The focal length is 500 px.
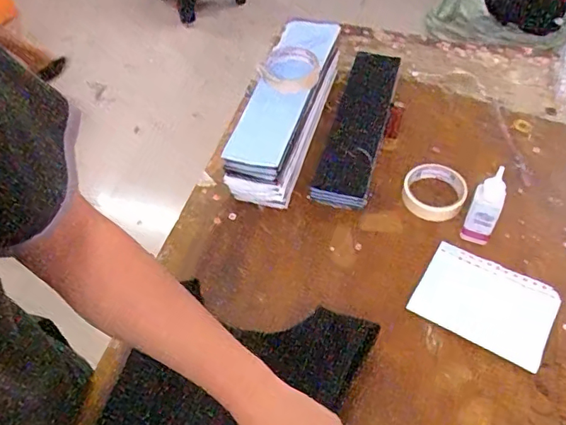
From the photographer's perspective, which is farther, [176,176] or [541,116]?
[176,176]

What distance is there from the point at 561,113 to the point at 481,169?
0.577 ft

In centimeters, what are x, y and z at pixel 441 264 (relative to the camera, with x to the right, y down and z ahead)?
(21.4, 7.0, 66.8)

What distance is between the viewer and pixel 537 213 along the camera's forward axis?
2.358ft

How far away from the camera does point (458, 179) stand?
0.741 meters

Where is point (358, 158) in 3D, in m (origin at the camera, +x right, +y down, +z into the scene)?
(0.127, -0.091, 0.839)

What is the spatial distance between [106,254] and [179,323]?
8.9cm

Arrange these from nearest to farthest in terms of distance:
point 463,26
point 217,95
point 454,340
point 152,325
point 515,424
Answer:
point 152,325 < point 515,424 < point 454,340 < point 463,26 < point 217,95

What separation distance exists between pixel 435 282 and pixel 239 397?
33.4 centimetres

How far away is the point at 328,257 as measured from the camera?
0.699 m

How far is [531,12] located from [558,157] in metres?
1.845

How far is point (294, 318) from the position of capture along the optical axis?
64.0 centimetres

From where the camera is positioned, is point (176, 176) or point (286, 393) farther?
point (176, 176)

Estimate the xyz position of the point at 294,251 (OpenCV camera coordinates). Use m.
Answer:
(0.016, 0.056, 0.713)

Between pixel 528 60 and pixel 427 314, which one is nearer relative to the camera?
pixel 427 314

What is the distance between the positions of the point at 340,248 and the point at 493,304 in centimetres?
21.0

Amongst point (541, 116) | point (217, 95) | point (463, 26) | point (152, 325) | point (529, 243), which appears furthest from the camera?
point (217, 95)

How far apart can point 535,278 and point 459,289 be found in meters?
0.108

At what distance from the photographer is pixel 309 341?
0.618m

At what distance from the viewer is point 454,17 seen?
200.5 centimetres

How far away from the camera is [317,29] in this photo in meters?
0.808

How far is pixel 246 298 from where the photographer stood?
0.666 meters

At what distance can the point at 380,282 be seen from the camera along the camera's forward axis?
2.176 feet
